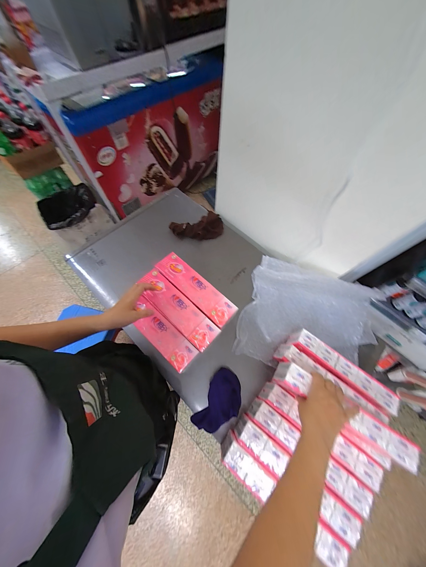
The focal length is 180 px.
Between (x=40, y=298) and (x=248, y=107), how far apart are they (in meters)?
1.873

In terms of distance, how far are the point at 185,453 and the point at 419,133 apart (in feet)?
5.556

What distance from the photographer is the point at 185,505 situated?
3.296 feet

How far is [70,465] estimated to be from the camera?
176 mm

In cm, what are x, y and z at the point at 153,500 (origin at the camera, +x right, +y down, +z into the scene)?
(-33.0, 120.5, 100.6)

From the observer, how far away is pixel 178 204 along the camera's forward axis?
78.2 cm

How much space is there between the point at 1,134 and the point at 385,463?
6.886 ft

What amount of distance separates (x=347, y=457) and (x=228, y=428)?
0.870 feet

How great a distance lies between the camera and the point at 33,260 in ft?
5.324

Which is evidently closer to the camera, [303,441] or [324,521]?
[303,441]

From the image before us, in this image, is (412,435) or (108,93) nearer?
(412,435)

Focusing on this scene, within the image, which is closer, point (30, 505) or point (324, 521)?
point (30, 505)

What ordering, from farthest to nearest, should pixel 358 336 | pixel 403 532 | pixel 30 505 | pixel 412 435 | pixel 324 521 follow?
pixel 412 435 > pixel 403 532 > pixel 358 336 > pixel 324 521 > pixel 30 505

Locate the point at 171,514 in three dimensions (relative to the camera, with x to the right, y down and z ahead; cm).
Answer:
(-22.6, 125.6, 98.6)

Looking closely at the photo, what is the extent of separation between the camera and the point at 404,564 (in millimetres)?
958

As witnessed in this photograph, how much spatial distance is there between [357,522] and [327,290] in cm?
50.9

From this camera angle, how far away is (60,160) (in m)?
1.176

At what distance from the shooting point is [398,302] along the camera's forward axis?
843mm

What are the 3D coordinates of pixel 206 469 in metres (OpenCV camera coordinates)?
(-0.039, 1.093, 1.064)

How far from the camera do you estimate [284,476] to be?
0.276m

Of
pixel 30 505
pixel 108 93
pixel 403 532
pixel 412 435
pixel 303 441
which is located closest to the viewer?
pixel 30 505

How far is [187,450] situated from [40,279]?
1725 mm

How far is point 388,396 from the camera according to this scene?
44.7cm
